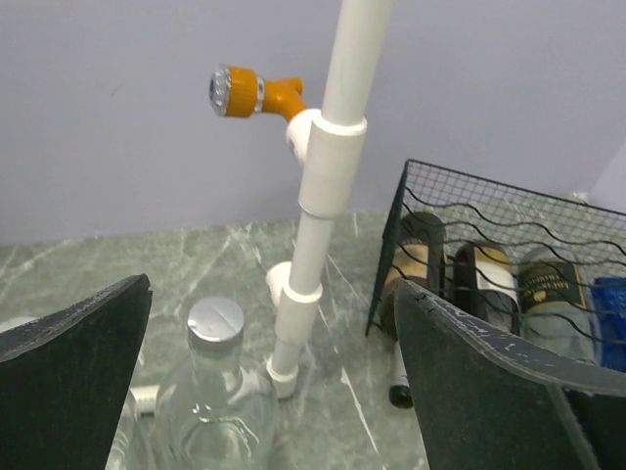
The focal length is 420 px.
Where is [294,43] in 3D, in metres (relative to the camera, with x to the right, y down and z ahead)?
(-0.022, -0.231, 0.510)

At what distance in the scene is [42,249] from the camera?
0.563m

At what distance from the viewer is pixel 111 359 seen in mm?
114

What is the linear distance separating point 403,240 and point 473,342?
0.501 metres

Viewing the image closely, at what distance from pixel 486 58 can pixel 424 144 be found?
0.145 metres

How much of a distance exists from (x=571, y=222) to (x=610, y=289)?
0.834 ft

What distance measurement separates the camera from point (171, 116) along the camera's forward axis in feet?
1.712

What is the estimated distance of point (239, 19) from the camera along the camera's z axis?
1.545ft

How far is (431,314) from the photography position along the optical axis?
11.3cm

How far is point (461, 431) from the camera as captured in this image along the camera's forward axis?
9.3cm

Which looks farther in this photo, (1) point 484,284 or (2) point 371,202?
(2) point 371,202

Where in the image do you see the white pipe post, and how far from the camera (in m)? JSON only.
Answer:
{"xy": [315, 196], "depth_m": 0.278}

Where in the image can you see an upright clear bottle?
(214, 392)

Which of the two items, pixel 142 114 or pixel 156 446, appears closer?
pixel 156 446

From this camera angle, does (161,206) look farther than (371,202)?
No

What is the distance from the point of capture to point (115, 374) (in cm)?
11.7

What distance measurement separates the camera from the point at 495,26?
0.578 m

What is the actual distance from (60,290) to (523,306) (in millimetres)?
592

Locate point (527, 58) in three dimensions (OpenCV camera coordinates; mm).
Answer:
(311, -256, 628)
